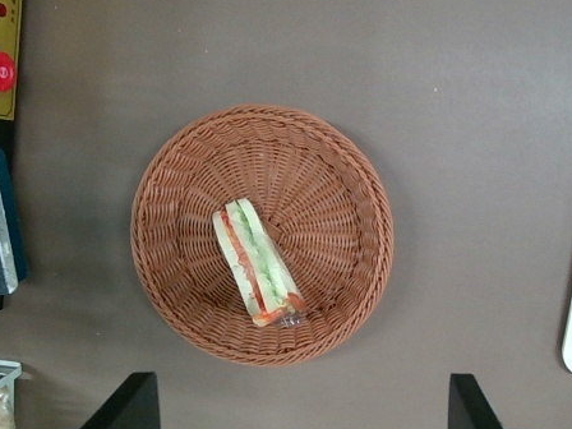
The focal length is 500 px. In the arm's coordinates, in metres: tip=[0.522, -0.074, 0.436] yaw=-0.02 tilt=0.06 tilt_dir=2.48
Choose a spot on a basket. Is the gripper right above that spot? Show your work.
Basket: pixel (317, 193)
Where the gripper would land: (350, 221)
Error right in the picture ≈ -0.039 m
Error up in the picture ≈ 0.033 m
Picture right, in the arm's axes = (cos(yaw), sin(yaw)) = (cos(-0.02), sin(-0.02)) = (1.000, -0.020)
Picture up, in the arm's axes = (-sin(yaw), cos(yaw)) = (0.020, 1.000)
Move = error right · picture right + error up · picture up = -0.039 · (1.000, -0.020) + 0.033 · (0.020, 1.000) = (-0.038, 0.034) m
Target = tip + move = (0.522, -0.074) + (-0.038, 0.034) = (0.484, -0.040) m
Distance to move = √((-0.038)² + 0.034²) = 0.051 m
Lined up (within 0.02 m)? 0.051 ≥ 0.02, so no
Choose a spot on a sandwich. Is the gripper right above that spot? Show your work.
Sandwich: pixel (273, 301)
Where the gripper would land: (350, 221)
Error right in the picture ≈ -0.074 m
Error up in the picture ≈ -0.067 m
Picture right, in the arm's axes = (cos(yaw), sin(yaw)) = (cos(-0.02), sin(-0.02)) = (1.000, -0.020)
Picture up, in the arm's axes = (-sin(yaw), cos(yaw)) = (0.020, 1.000)
Move = error right · picture right + error up · picture up = -0.074 · (1.000, -0.020) + (-0.067) · (0.020, 1.000) = (-0.075, -0.066) m
Target = tip + move = (0.522, -0.074) + (-0.075, -0.066) = (0.447, -0.140) m
Distance to move = √((-0.075)² + (-0.066)²) = 0.100 m
Lined up (within 0.02 m)? 0.100 ≥ 0.02, so no
